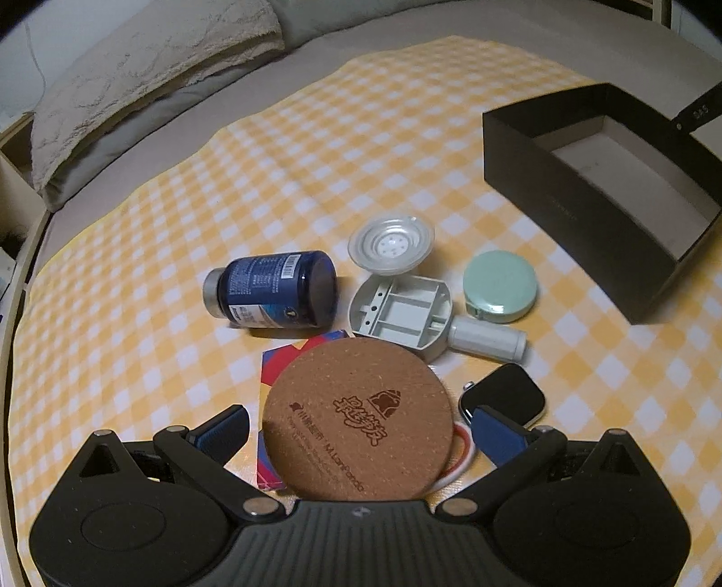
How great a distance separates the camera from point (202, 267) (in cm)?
30.4

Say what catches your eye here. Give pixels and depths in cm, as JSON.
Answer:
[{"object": "cork coaster", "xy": [358, 420], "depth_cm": 16.4}]

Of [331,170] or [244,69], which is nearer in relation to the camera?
[331,170]

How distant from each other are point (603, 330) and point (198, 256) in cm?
36.1

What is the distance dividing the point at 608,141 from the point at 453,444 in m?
0.36

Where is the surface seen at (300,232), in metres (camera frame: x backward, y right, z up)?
(-0.292, -0.054, 0.087)

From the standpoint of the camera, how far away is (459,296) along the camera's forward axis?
0.723ft

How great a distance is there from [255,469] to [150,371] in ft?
0.45

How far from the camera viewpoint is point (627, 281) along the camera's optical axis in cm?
16.2

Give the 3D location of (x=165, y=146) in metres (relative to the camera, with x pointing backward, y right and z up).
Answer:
(-0.519, -0.389, 0.365)

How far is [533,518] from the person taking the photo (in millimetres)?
52

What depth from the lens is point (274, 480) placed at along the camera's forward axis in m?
0.17

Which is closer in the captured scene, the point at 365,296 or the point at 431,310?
the point at 431,310

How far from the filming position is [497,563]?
0.141 ft

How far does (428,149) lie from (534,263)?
0.17 m

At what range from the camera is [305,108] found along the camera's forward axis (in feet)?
1.37

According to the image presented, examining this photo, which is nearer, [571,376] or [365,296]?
[571,376]

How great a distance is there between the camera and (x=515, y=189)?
229 mm
